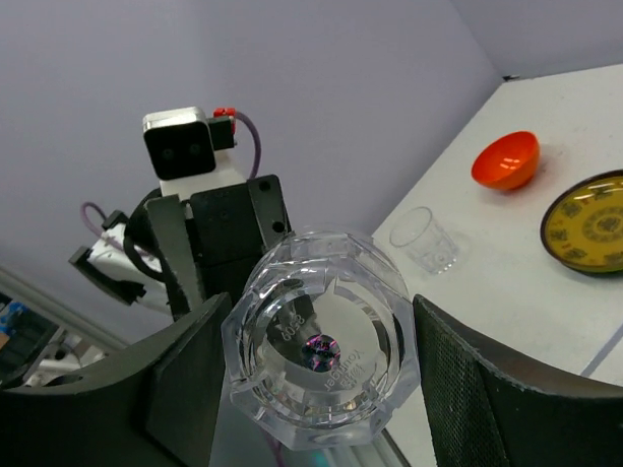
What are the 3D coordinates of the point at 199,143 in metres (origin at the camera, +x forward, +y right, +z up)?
(0.272, -0.075, 0.061)

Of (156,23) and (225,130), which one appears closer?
(225,130)

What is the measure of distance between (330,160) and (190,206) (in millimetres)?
652

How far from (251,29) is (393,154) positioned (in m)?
0.403

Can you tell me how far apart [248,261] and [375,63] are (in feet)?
2.420

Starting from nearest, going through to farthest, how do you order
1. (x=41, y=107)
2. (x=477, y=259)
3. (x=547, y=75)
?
(x=477, y=259)
(x=41, y=107)
(x=547, y=75)

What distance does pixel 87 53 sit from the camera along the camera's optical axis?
71.5 cm

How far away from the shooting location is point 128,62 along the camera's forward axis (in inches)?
28.95

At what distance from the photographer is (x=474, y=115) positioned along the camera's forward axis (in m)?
0.961

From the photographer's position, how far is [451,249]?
2.157 ft

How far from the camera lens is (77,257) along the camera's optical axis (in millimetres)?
521

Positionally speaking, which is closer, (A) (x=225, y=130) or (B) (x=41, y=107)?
(A) (x=225, y=130)

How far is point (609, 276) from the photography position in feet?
1.434

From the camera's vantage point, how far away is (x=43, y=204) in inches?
29.62

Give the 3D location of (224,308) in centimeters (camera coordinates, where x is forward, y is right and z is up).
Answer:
(13.6, -3.0, -2.5)

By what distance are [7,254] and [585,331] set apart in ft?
3.054

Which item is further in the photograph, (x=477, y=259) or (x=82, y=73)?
(x=82, y=73)

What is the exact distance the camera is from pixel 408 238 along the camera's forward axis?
688mm

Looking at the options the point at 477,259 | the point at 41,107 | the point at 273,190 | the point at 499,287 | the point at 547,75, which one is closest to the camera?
the point at 273,190

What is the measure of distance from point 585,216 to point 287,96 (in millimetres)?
585

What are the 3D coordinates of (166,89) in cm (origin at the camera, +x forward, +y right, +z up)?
(76.3, -27.5, 27.3)

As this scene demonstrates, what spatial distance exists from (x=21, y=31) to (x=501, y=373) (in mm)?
893

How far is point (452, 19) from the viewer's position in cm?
88.9
